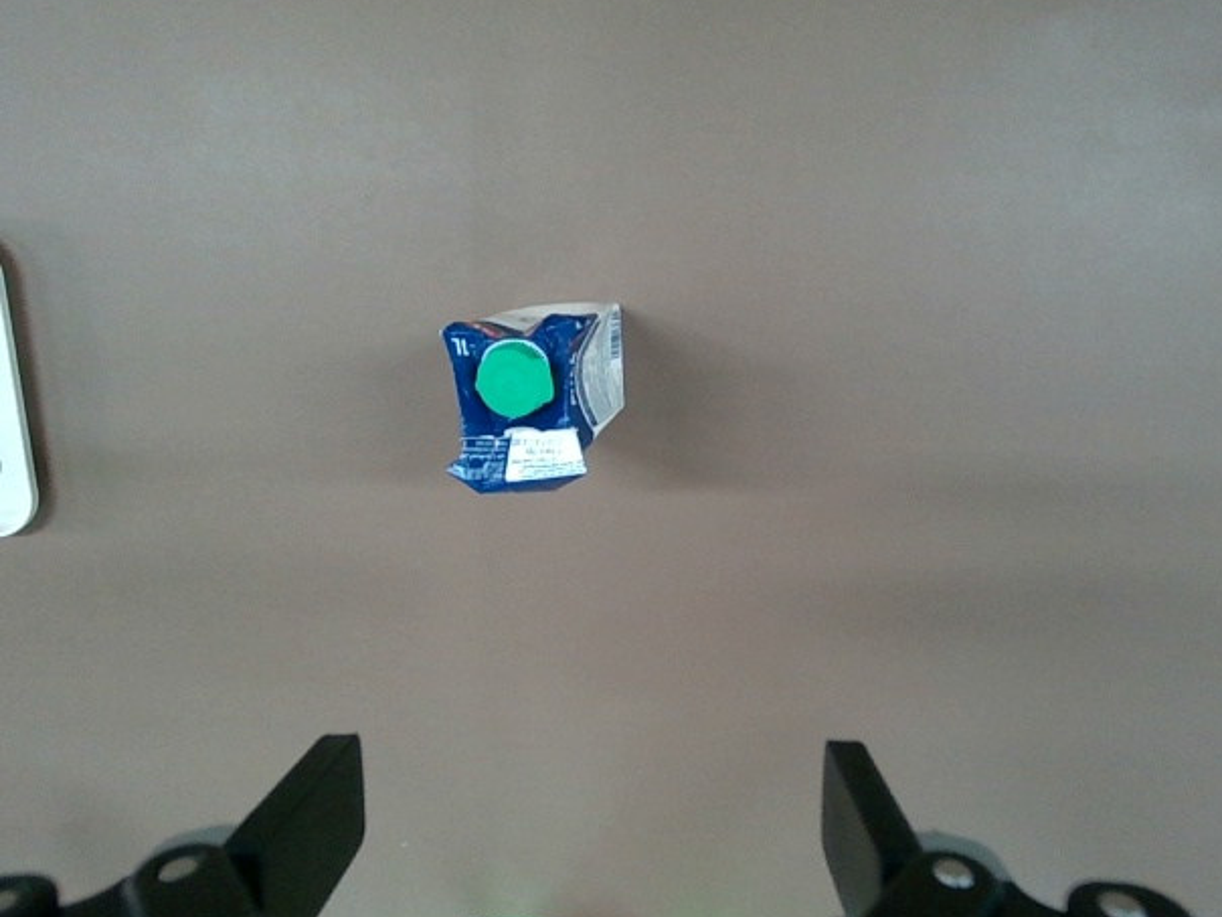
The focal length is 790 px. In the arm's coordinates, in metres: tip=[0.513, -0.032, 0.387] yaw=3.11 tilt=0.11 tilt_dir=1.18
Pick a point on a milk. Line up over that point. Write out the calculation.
Milk: at (531, 395)
Spot straight below the gripper: (653, 438)
Gap right in the picture ≈ -0.047 m
Gap up in the picture ≈ 0.054 m
Picture right, in the arm's axes = (cos(yaw), sin(yaw)) = (cos(3.11), sin(3.11)) = (-1.000, 0.032)
Picture up, in the arm's axes = (-sin(yaw), cos(yaw)) = (-0.032, -1.000)
Move = gap right × picture right + gap up × picture up = -0.047 × (-1.000, 0.032) + 0.054 × (-0.032, -1.000) = (0.045, -0.056) m
Target = tip + move = (0.513, -0.032) + (0.045, -0.056) = (0.558, -0.088) m
Length of the move = √(0.045² + (-0.056)²) = 0.072 m
Lined up before moving (within 0.02 m)? 0.072 ≥ 0.02, so no
